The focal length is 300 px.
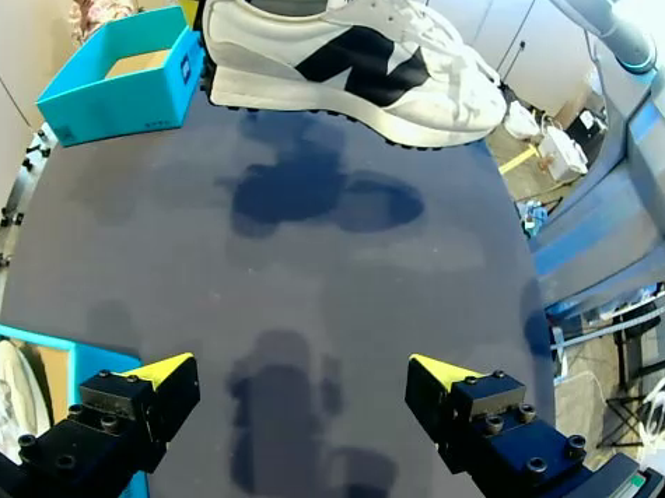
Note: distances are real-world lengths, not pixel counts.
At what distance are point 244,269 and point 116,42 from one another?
771mm

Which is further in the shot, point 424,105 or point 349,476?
point 349,476

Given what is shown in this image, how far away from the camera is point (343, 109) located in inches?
8.83

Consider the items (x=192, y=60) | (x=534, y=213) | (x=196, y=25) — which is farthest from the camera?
(x=534, y=213)

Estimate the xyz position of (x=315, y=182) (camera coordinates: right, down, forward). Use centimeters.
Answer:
(-2.5, -10.4, 45.4)

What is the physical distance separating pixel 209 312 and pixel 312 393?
0.538ft

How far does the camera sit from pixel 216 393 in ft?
1.001

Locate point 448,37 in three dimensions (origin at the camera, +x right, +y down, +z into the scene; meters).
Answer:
(0.101, -0.174, 0.185)

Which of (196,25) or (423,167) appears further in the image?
(423,167)

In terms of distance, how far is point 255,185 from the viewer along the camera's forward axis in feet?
1.427

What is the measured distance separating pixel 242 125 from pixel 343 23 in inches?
14.94

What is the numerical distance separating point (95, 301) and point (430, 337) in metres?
0.474

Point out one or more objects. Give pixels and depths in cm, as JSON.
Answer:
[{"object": "hanging sneaker", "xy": [349, 52], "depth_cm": 17.5}]

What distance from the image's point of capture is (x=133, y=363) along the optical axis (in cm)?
28.4

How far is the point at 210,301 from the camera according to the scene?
35.2 cm

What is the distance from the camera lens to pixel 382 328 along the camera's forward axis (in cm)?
37.5

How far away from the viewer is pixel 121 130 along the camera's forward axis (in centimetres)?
42.8

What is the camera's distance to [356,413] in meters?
0.324
